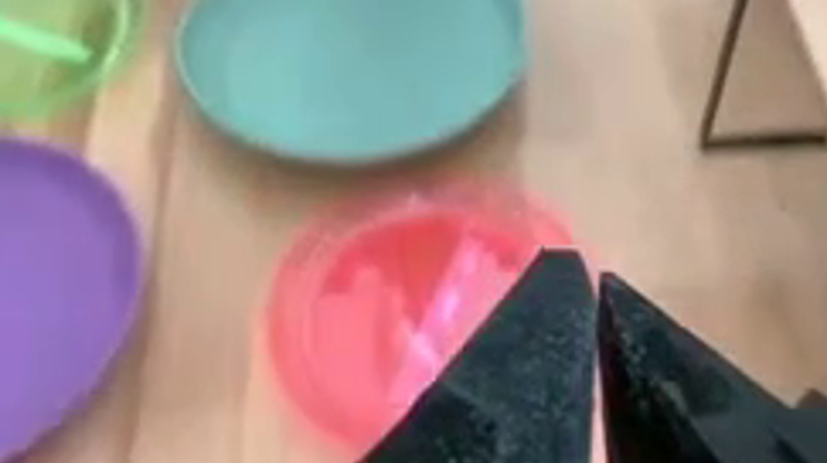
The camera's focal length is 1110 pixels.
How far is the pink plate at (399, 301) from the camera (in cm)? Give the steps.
Real size ≈ 14.8 cm
Opposite edges: (282, 397), (487, 188)
Size in pixels = √((487 - 282)² + (397 - 188)²) = 293 px
Depth = focal length × real size / size in pixels = 1110 × 14.8 / 293 = 56.1 cm
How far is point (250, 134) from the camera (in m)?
0.569
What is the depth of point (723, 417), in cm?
7.1
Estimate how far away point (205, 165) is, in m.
0.587
